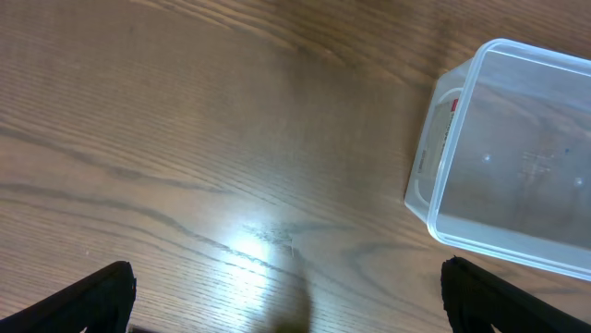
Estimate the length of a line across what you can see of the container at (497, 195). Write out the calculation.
Actual size: about 18.6 cm
Edge pixels: (493, 256), (544, 50)
Size in the image = sqrt((544 - 493)^2 + (256 - 50)^2) = 212 px
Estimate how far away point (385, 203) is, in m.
0.364
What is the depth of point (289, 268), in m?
0.369
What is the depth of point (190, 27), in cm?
34.2
